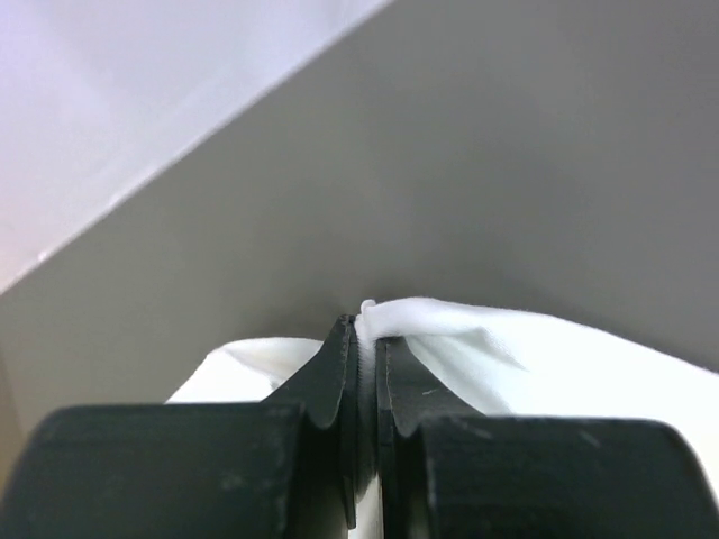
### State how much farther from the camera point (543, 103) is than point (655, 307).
The gap is 2.0 centimetres.

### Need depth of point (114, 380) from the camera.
The camera is 18.6 centimetres from point (114, 380).

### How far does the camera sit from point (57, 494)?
3.0 centimetres from the camera.

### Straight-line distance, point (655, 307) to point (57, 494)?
Best guess: 14.5 centimetres.

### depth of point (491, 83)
15.5 centimetres, roughly.

